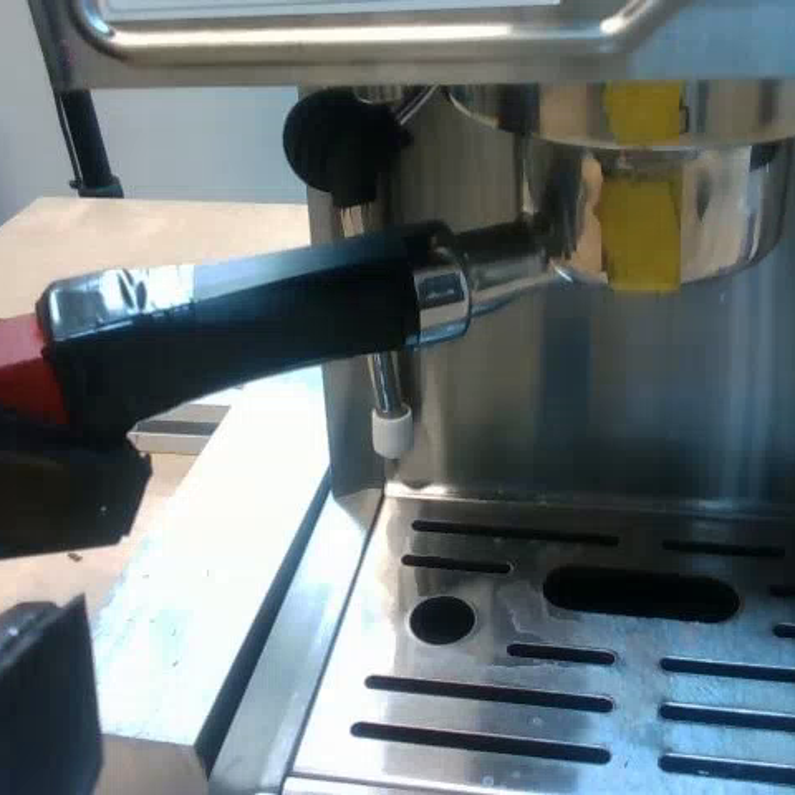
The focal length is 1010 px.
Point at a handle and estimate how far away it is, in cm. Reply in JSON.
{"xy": [259, 315], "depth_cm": 19.8}
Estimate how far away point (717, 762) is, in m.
0.248
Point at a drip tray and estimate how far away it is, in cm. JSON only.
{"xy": [605, 663], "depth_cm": 27.5}
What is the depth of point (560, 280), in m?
0.225
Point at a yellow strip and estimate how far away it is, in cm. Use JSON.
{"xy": [643, 217], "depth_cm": 20.1}
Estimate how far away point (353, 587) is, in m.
0.306
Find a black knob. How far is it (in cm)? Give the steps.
Pixel: (333, 143)
Edges: (291, 111), (388, 171)
Span in pixels = √((388 - 291)² + (171 - 111)²) = 114 px
True span ≈ 3.0 cm
Distance from the camera = focal length × true span / span in pixels = 1010 × 3.0 / 114 = 26.6 cm
